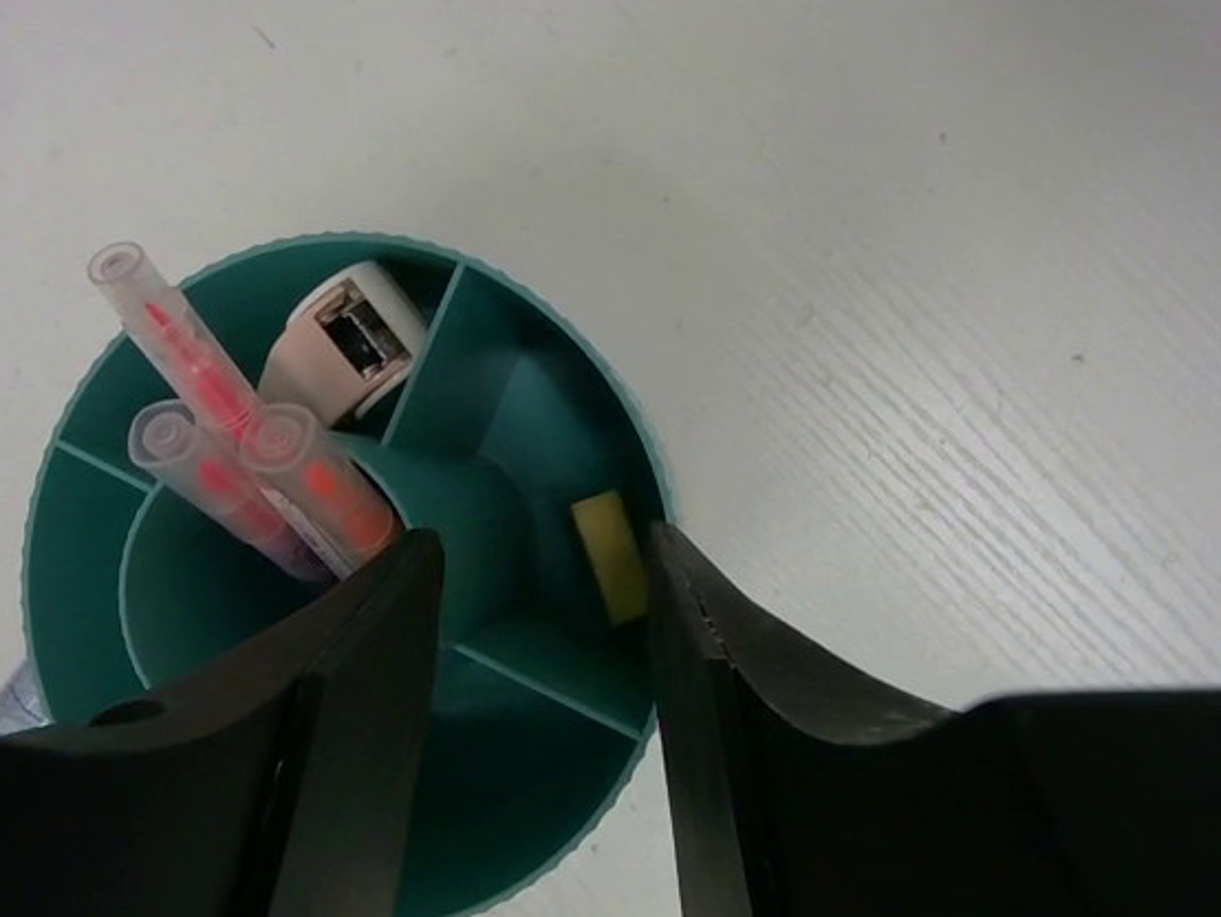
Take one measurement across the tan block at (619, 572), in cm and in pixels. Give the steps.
Real size ≈ 3.2 cm
Edges: (592, 496), (636, 620)
Size in the image = √((636 - 592)² + (620 - 496)²) = 132 px
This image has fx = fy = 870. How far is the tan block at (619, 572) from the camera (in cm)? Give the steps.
Depth = focal length · real size / size in the image = 870 · 3.2 / 132 = 21.1 cm
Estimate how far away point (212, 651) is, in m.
0.177
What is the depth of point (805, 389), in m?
0.258
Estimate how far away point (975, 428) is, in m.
0.249
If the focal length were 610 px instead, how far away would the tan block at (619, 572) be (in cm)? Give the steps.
Depth = focal length · real size / size in the image = 610 · 3.2 / 132 = 14.8 cm
